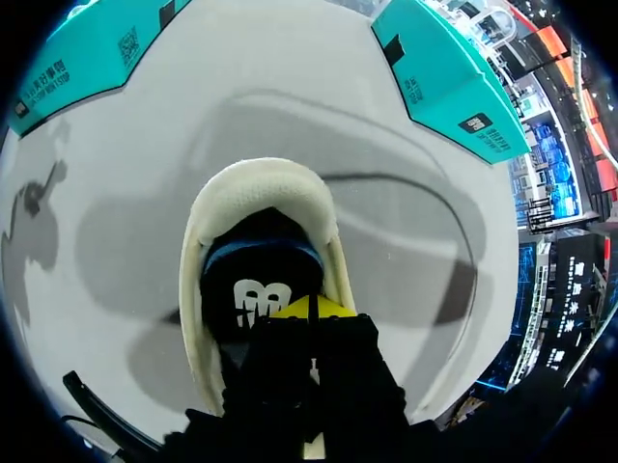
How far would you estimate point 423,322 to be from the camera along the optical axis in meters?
0.22

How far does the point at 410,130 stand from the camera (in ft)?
0.83

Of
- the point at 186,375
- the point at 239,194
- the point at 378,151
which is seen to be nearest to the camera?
the point at 239,194

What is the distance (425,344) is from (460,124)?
0.34 metres

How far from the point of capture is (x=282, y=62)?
0.642 feet

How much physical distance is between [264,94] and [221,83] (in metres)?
0.05

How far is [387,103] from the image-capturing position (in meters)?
0.25

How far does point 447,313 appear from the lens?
241mm

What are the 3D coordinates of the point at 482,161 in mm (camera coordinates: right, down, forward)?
(412, -148, 357)

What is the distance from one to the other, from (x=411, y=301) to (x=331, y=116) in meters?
0.24

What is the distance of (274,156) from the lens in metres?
0.18

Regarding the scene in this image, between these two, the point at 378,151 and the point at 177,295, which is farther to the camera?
the point at 378,151

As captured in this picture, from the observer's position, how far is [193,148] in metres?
0.15

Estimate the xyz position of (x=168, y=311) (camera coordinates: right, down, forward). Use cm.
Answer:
(-12.1, 7.4, 12.8)

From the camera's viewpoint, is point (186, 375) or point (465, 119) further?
point (465, 119)

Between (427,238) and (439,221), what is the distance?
0.136 feet

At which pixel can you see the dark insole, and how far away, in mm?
[253, 269], 87 mm

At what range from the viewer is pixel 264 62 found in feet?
0.61
